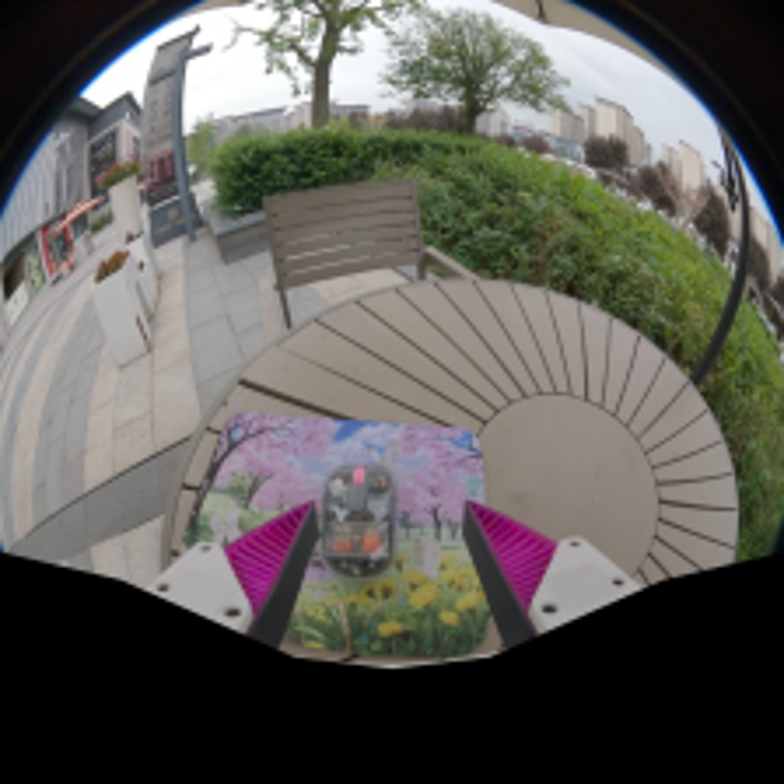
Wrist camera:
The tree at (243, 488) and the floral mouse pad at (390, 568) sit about 15.1 centimetres from each other.
